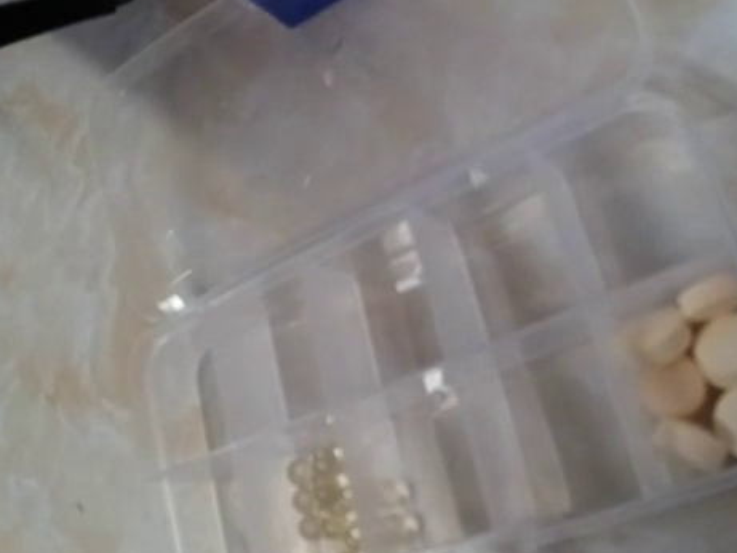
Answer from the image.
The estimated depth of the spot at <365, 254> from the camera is 0.17 meters.
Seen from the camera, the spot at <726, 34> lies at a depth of 0.14 meters.
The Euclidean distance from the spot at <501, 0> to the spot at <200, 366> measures 0.11 meters.
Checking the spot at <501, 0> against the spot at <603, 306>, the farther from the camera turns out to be the spot at <501, 0>.
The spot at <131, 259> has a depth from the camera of 0.22 meters.
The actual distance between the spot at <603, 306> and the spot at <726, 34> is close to 0.06 meters.
